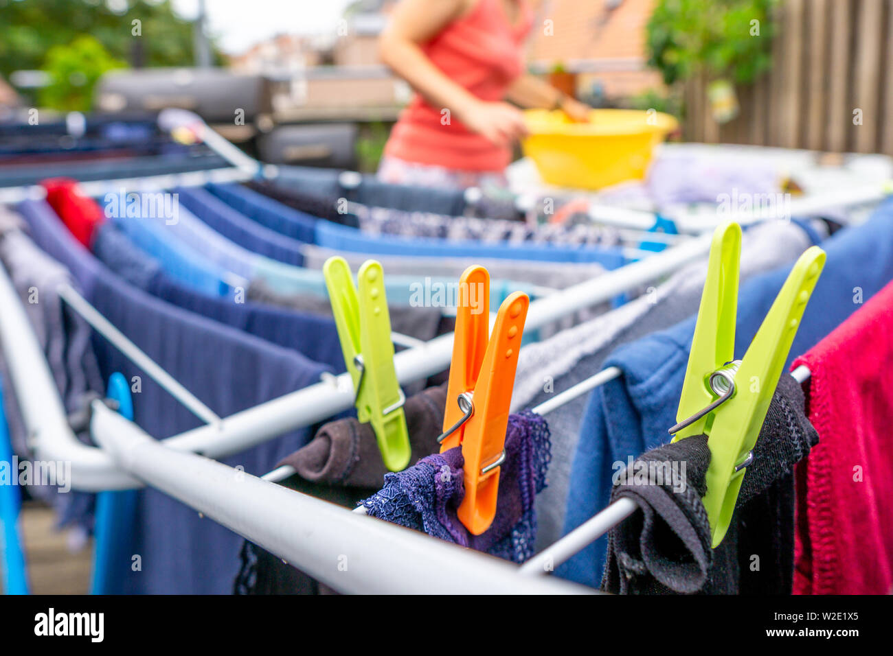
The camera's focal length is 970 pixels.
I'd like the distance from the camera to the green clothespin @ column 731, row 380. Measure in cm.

25.2

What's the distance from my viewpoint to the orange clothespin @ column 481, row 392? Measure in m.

0.252

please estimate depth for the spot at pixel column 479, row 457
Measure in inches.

10.1

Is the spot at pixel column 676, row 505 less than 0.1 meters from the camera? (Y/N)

N

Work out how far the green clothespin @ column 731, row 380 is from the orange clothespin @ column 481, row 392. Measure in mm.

65

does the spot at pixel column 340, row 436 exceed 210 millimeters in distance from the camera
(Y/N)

Y

